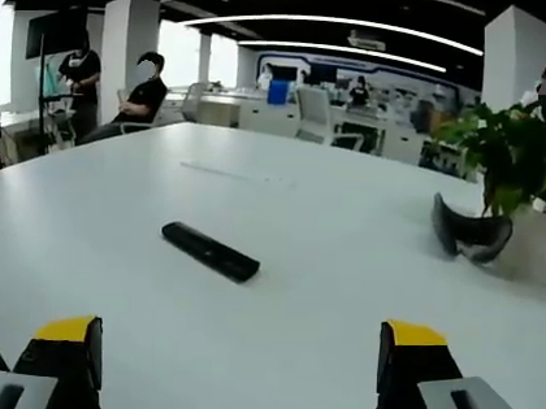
**Question:** The point at (273, 47) — depth? Reply in plain English.
**Answer:** Depth: 527.1 cm.

**Question:** The point at (98, 66) — depth? Reply in plain English.
**Answer:** Depth: 200.5 cm.

**Question:** The point at (108, 188) — depth? Reply in plain English.
**Answer:** Depth: 47.9 cm.

**Question:** The point at (359, 295) — depth? Reply in plain English.
**Answer:** Depth: 30.5 cm.

**Question:** The point at (42, 274) — depth? Reply in plain English.
**Answer:** Depth: 23.4 cm.

**Question:** The point at (241, 403) — depth? Reply in plain English.
**Answer:** Depth: 17.0 cm.

